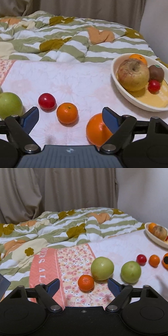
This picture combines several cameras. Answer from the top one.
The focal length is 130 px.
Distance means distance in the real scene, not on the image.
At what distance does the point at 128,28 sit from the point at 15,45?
971mm

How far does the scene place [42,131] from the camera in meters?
0.209

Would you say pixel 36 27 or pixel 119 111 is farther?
pixel 36 27

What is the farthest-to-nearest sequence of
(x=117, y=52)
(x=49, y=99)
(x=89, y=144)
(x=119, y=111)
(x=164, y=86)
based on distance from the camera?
1. (x=117, y=52)
2. (x=164, y=86)
3. (x=119, y=111)
4. (x=49, y=99)
5. (x=89, y=144)

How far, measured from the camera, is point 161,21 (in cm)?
88.7

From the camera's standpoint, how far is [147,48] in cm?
83.5

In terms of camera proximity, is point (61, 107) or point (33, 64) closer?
point (61, 107)

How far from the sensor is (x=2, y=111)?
188 mm

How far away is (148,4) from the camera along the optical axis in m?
1.009

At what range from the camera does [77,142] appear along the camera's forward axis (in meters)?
0.204

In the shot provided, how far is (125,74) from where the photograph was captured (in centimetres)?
26.3

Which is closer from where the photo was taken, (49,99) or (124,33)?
(49,99)

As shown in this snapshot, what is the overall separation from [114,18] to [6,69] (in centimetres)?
136.9

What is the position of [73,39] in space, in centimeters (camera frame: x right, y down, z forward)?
(-6.1, -25.9, 74.7)

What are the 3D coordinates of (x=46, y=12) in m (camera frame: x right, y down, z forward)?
(-0.376, -0.756, 1.215)

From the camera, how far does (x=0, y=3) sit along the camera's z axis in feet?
3.195

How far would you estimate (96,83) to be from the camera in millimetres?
308

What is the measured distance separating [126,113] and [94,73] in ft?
0.429

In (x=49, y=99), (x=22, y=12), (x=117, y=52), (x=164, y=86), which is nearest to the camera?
(x=49, y=99)

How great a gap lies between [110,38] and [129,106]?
72.3cm

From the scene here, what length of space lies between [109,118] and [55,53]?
1.832 feet

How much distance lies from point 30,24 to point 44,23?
0.118 m

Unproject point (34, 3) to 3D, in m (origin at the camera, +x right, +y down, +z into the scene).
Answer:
(-0.495, -0.826, 1.118)
